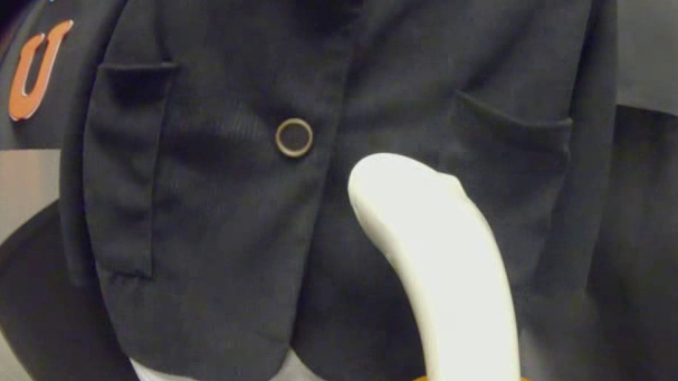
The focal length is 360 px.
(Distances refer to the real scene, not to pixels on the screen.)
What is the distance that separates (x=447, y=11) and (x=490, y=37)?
0.033 meters

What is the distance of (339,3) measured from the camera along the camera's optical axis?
7.20 inches

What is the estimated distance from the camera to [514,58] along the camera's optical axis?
196mm

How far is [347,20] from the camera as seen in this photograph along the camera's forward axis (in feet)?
0.610

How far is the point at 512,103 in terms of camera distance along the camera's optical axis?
0.199 metres

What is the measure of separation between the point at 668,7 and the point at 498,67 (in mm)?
407

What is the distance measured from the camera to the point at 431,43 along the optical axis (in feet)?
0.631

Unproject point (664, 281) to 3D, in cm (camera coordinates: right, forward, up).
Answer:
(35.1, 26.3, -11.0)

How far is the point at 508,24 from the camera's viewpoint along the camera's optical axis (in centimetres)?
18.8

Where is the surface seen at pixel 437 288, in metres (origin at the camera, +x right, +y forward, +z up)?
(0.031, 0.110, -0.037)

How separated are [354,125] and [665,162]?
0.371 meters

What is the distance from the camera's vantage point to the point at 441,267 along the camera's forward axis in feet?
0.370

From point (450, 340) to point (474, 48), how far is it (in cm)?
18.3

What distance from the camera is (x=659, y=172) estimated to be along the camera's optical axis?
0.969ft

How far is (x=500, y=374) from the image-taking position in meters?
0.089

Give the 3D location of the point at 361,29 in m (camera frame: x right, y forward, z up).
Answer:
(0.003, 0.188, 0.105)
